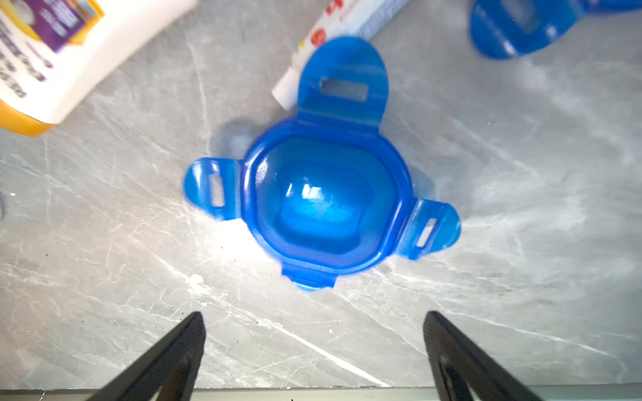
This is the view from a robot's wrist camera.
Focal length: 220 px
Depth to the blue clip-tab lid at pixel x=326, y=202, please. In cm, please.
11.0cm
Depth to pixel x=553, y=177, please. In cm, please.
10.9cm
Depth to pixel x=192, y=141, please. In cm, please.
12.2cm
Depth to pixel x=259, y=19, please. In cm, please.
9.8cm
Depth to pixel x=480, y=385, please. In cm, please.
6.5cm
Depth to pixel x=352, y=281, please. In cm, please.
14.8cm
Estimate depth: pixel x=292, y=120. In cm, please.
9.7cm
